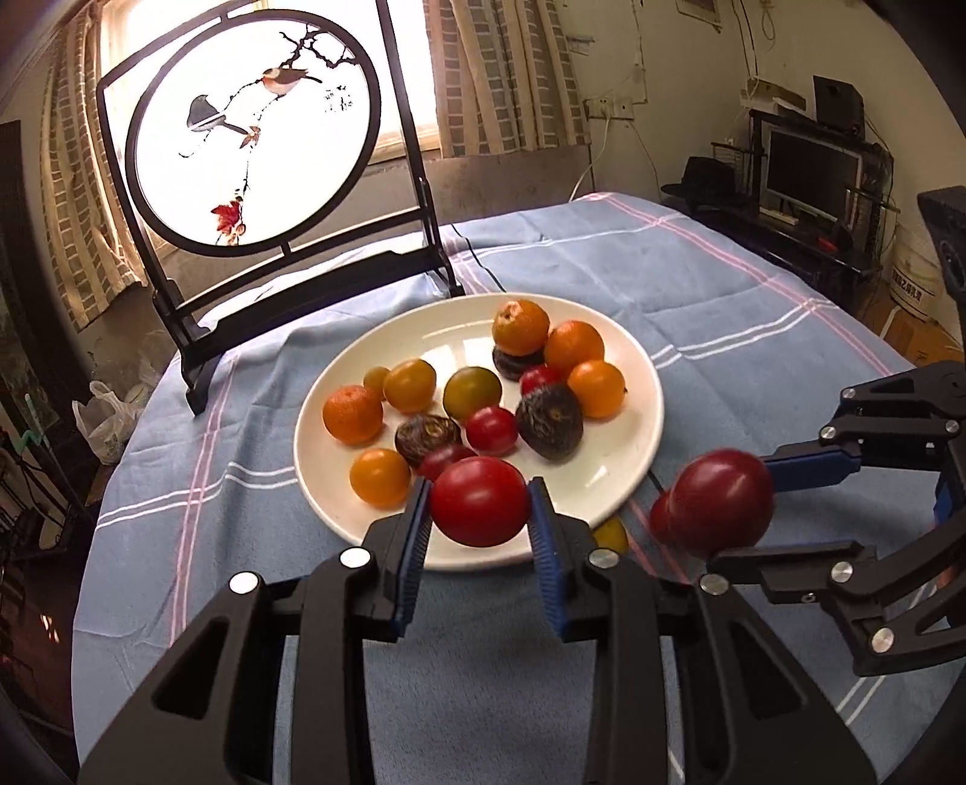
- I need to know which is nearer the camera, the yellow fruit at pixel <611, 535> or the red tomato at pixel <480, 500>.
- That would be the red tomato.
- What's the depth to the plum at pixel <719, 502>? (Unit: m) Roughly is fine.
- 0.10 metres, roughly.
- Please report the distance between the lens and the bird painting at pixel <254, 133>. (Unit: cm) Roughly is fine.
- 26 centimetres.
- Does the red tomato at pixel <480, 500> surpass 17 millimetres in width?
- yes
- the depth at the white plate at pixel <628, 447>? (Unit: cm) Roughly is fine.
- 21 centimetres or so.
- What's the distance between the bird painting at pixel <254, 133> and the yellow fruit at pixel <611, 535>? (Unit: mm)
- Roughly 470 millimetres in a straight line.
